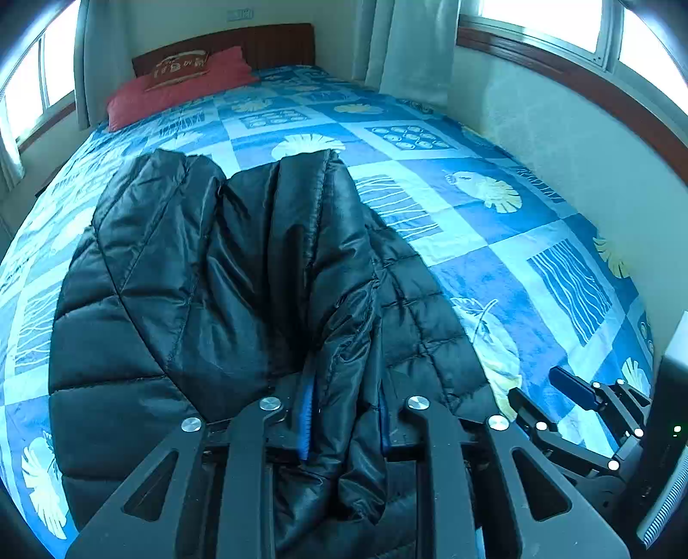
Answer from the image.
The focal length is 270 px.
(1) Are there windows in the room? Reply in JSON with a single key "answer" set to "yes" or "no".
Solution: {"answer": "yes"}
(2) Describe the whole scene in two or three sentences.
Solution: A black quilted garment lies on a bed covered with a blue and white sheet patterned with squares, shells and wavy lines. Black robot grippers reach in from the bottom of the view, and two of them are at the near part of the garment. Red pillows and a wooden headboard are at the far end, with windows and pale curtains on both sides of the room.
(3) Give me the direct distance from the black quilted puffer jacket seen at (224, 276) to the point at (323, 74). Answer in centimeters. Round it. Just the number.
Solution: 154
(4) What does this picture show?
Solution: It shows black robot grippers at a black quilted garment spread out on a bed with a blue patterned cover.
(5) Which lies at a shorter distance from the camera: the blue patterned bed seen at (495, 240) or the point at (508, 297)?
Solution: point at (508, 297)
